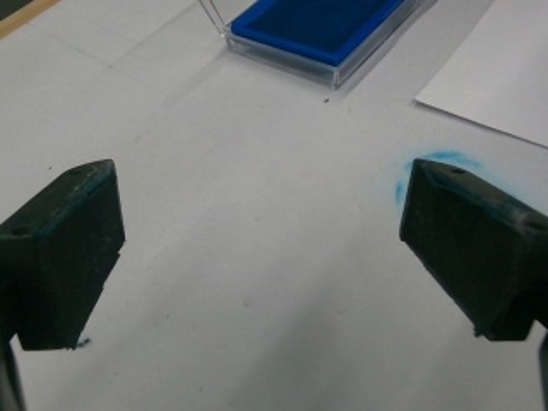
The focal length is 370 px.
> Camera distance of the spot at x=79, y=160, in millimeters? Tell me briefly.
The camera sees the spot at x=79, y=160 at a depth of 213 millimeters.
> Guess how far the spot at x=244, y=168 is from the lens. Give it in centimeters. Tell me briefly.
The distance between the lens and the spot at x=244, y=168 is 18.9 centimeters.
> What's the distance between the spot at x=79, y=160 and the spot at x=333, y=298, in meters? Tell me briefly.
The estimated distance from the spot at x=333, y=298 to the spot at x=79, y=160 is 0.166 meters.
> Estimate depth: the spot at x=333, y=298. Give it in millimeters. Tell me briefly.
The depth of the spot at x=333, y=298 is 146 millimeters.
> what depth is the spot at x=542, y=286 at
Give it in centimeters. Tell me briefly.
The range from the camera to the spot at x=542, y=286 is 7.4 centimeters.
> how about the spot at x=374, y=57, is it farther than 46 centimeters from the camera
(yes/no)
no
